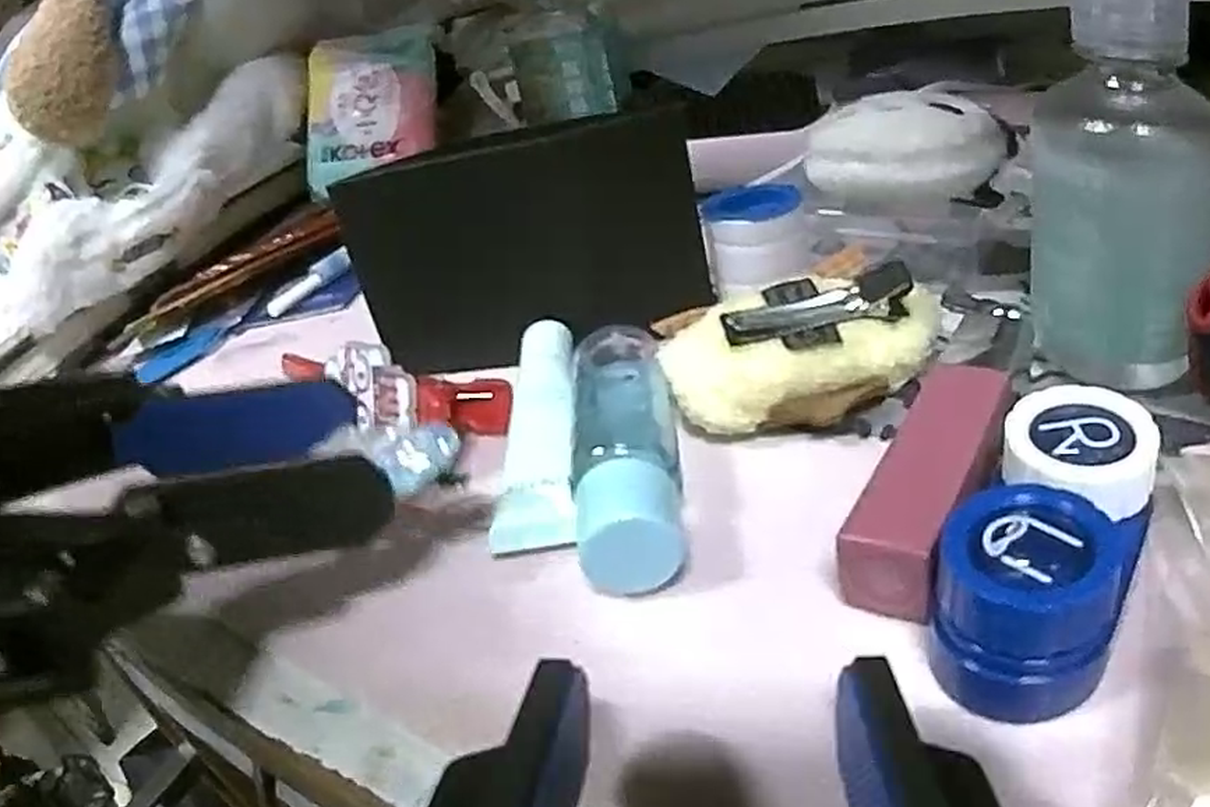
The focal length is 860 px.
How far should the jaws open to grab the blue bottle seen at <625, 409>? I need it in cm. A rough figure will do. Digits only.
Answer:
2
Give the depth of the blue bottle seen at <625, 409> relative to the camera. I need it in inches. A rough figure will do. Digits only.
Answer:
7
